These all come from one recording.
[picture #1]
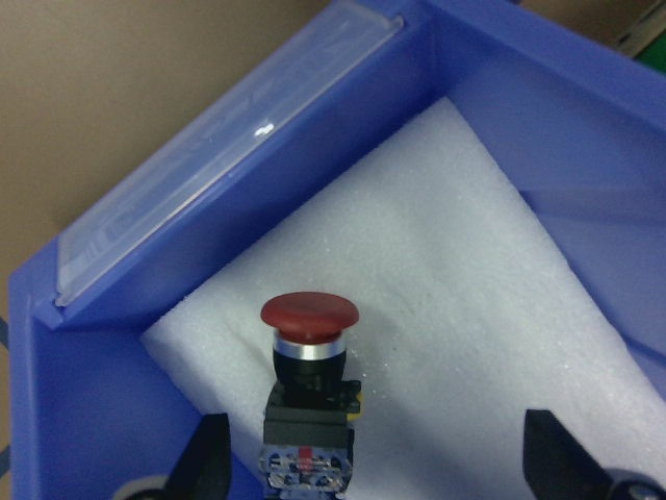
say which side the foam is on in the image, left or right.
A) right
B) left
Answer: A)
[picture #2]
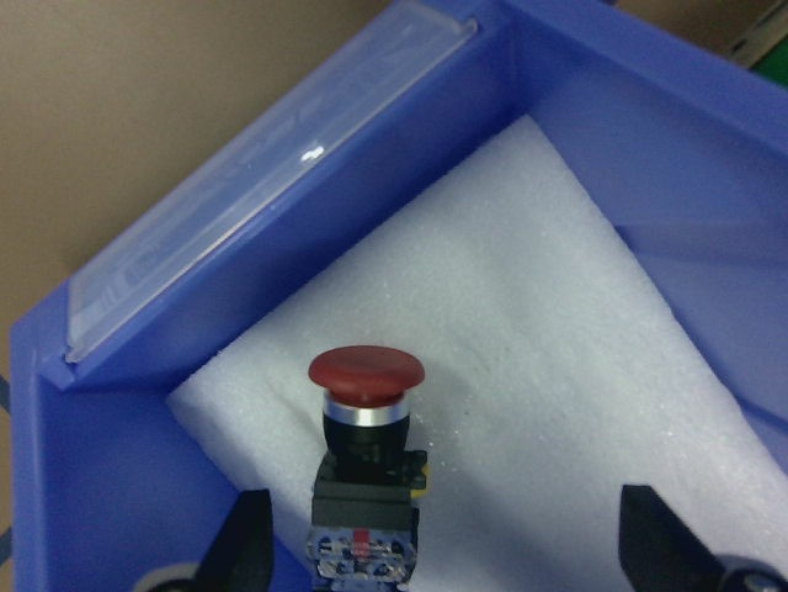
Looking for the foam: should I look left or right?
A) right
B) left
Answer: A)
